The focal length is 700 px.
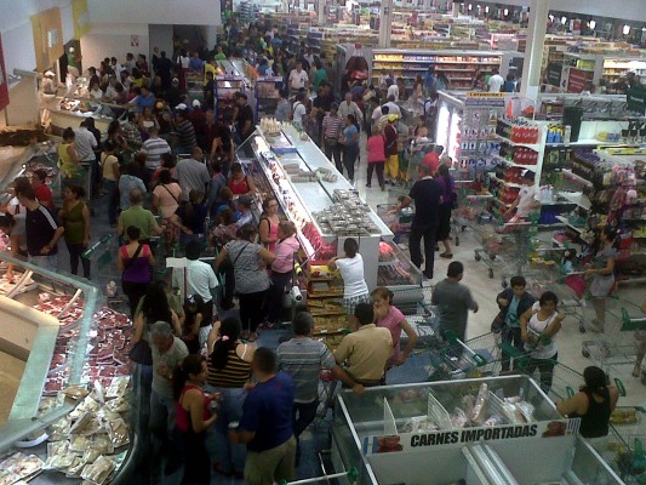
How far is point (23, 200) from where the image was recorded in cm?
801

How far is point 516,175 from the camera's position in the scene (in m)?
11.9

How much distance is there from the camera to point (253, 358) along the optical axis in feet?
15.4

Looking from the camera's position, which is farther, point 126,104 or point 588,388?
point 126,104

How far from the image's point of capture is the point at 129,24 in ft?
71.2

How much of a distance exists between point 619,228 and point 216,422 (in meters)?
6.70

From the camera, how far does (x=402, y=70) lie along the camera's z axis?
71.6ft

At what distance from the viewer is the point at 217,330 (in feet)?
19.4

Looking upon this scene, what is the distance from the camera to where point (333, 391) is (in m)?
6.41

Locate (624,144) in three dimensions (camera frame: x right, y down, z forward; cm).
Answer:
(536, -173, 1240)

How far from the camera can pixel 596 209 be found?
982 centimetres

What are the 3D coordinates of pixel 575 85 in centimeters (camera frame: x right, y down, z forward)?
(647, -403, 1795)

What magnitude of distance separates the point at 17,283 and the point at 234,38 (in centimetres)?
2517

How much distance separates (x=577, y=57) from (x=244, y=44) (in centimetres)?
1321

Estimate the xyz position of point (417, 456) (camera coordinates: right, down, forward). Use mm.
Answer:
(686, 1552, 5097)

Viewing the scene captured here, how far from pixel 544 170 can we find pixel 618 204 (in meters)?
3.00

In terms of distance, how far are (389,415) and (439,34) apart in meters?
25.3

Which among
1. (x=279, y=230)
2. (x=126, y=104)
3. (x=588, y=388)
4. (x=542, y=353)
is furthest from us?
(x=126, y=104)

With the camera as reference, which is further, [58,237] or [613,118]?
[613,118]

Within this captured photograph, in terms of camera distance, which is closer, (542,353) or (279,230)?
(542,353)

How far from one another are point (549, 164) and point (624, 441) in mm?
7694

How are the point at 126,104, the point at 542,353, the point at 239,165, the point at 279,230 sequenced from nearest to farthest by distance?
the point at 542,353, the point at 279,230, the point at 239,165, the point at 126,104

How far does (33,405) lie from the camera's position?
217 inches
